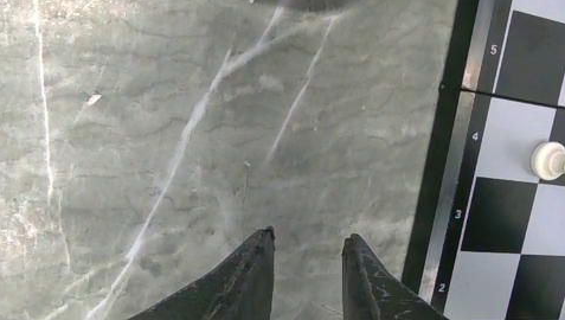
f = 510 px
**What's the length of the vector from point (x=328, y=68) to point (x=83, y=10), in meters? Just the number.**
0.084

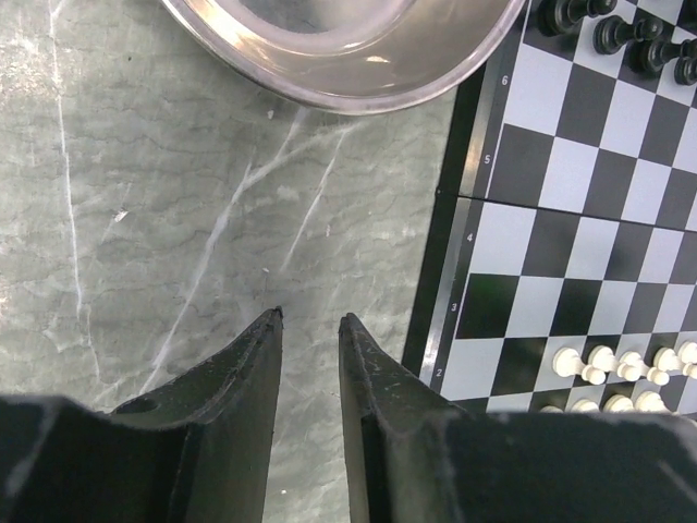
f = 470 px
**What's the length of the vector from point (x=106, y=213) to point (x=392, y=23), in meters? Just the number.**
0.121

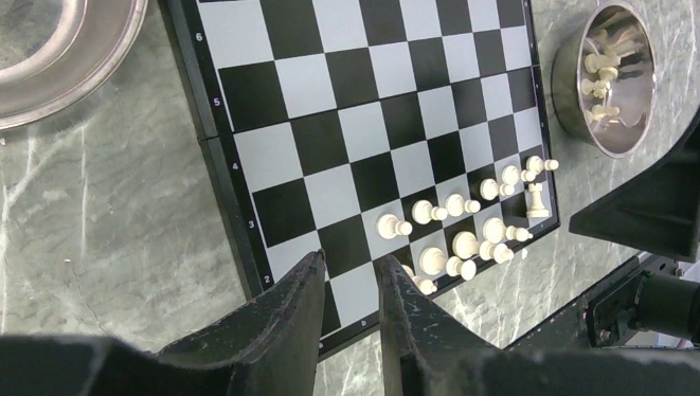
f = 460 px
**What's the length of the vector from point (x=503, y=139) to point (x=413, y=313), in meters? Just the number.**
0.287

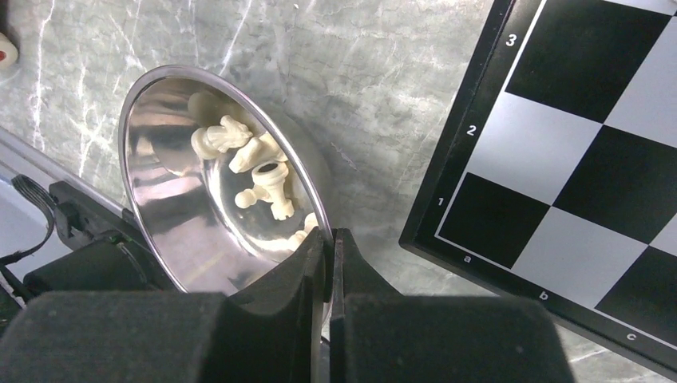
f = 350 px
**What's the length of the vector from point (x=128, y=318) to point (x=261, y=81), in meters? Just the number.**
0.164

